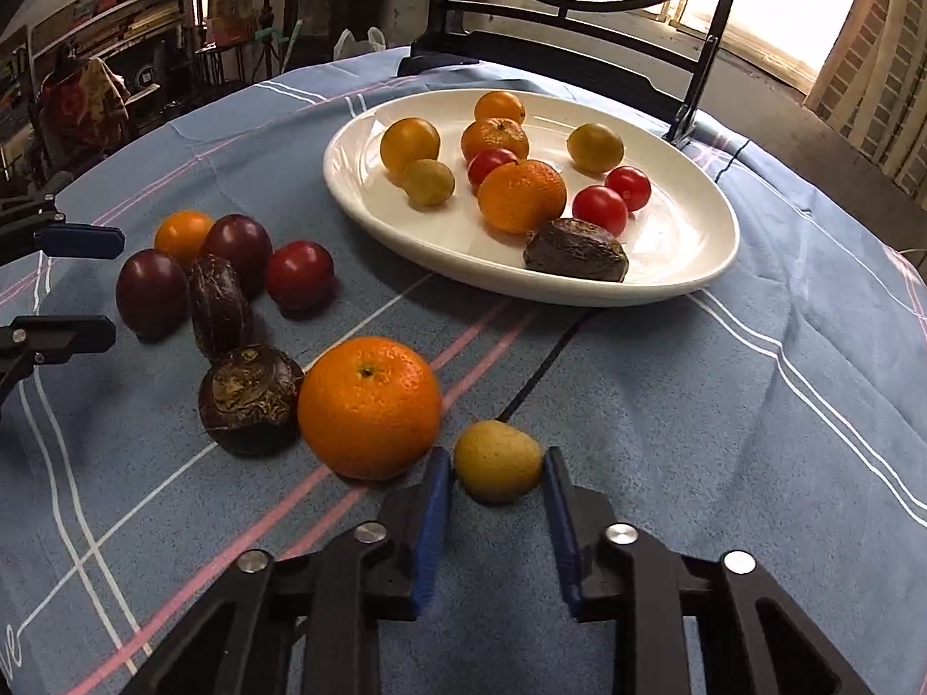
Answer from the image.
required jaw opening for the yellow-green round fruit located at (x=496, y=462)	2.7 centimetres
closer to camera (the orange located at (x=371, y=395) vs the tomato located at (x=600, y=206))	the orange
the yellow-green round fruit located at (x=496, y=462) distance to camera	11.2 centimetres
